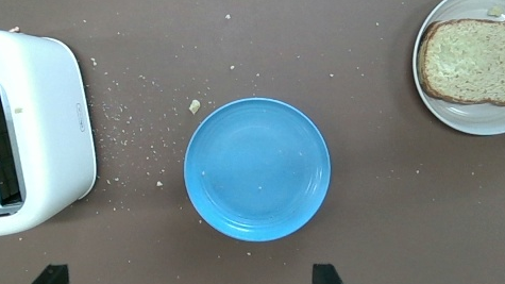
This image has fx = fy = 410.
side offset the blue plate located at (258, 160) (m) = right by 0.066
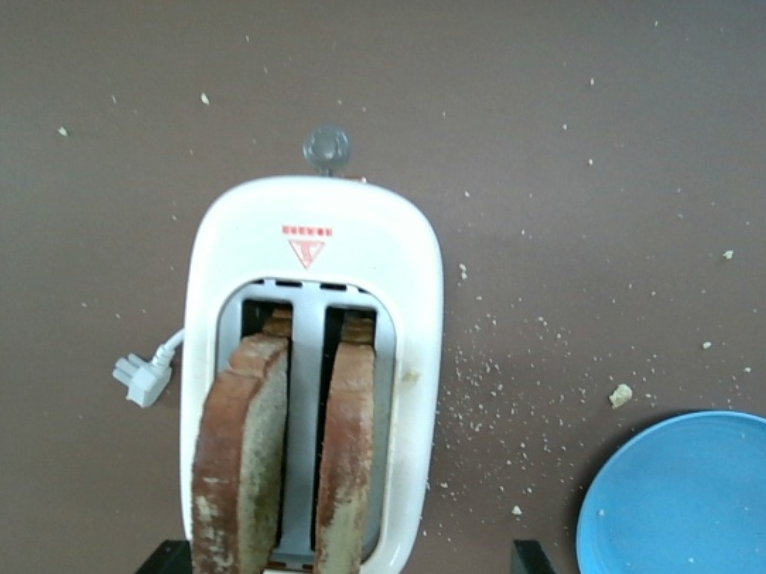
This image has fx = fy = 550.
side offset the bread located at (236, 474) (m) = left by 0.046
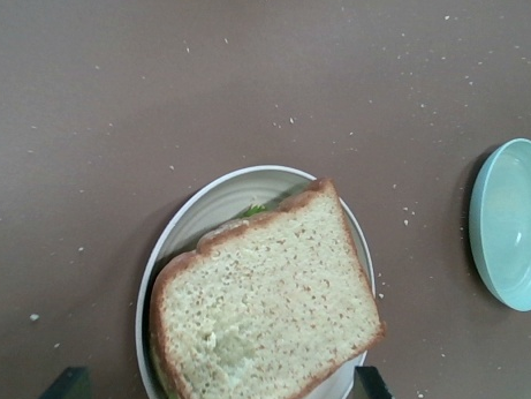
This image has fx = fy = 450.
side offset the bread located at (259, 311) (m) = right by 0.015
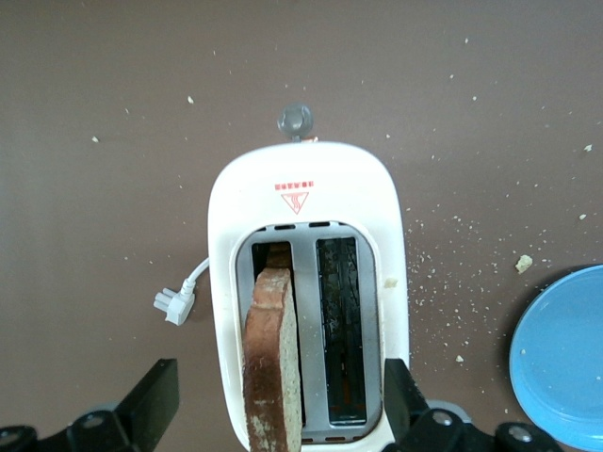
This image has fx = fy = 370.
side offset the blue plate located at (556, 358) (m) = right by 0.277
